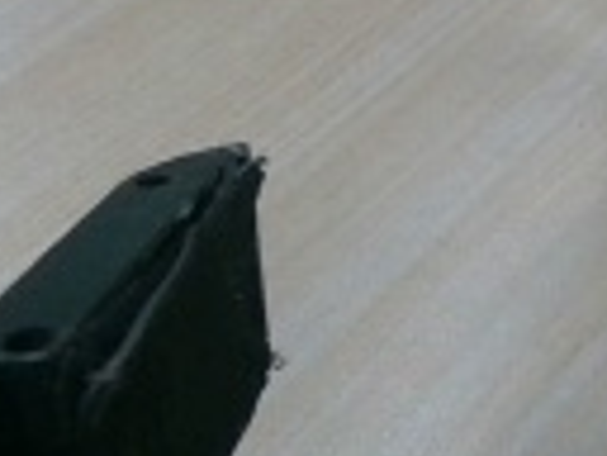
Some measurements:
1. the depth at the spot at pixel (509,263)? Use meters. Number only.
0.155
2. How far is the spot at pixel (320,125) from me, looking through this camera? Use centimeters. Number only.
17.6
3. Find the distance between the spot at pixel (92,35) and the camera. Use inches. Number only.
7.8
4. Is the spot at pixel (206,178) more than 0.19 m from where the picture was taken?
No
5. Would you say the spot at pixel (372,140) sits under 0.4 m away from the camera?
Yes
